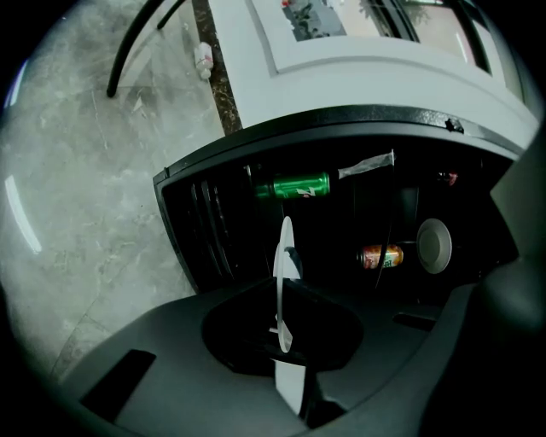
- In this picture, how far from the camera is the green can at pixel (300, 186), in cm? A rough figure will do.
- Looks like 24 centimeters.
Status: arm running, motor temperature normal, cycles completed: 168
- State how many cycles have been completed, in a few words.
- 168 cycles
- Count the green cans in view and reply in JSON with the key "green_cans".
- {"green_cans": 1}
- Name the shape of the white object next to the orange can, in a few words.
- round or oval
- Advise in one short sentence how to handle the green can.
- Grip it gently around its middle so that it doesn't dent.
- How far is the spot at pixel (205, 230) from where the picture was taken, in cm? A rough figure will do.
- It's about 28 centimeters away.
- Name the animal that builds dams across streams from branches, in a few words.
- the beaver
